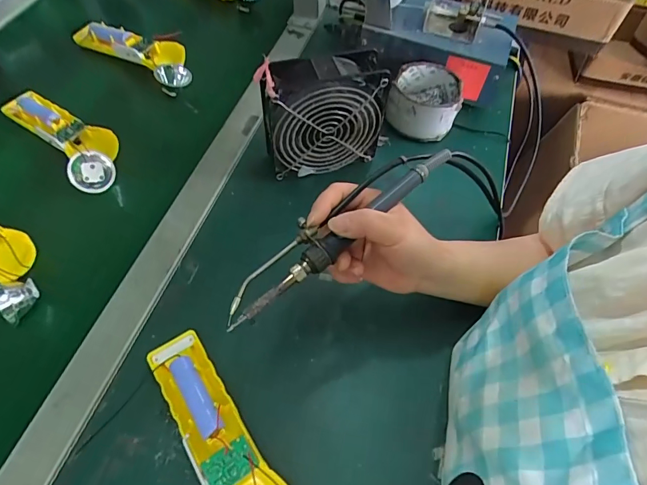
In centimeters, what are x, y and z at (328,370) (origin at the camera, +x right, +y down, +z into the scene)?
(0.4, 11.3, 36.5)

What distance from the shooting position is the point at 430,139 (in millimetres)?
520

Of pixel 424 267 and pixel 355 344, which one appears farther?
pixel 355 344

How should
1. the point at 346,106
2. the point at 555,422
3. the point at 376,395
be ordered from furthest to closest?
1. the point at 346,106
2. the point at 376,395
3. the point at 555,422

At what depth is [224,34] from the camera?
70.6 centimetres

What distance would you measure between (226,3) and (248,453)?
64.4 cm

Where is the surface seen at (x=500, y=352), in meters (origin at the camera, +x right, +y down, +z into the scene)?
(0.119, 0.074, 0.280)

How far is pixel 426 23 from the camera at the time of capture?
533 millimetres

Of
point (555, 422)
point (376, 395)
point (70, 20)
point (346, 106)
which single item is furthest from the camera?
point (70, 20)

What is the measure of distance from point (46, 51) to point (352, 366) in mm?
809

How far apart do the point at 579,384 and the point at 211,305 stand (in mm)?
302

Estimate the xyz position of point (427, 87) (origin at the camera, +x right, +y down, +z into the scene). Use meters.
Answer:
(0.137, -0.202, 0.544)

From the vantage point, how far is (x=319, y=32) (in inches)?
22.64

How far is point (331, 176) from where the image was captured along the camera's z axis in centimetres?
49.2

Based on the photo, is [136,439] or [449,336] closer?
[136,439]

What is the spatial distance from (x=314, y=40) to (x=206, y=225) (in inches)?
13.30

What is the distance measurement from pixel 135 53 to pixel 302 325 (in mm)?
420

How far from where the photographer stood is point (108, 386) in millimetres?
342

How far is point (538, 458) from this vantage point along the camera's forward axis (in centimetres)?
21.5

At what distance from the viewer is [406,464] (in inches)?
12.89

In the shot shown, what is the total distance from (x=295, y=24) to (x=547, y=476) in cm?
62.8

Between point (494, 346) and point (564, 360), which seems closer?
point (564, 360)

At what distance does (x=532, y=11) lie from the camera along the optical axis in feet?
1.99
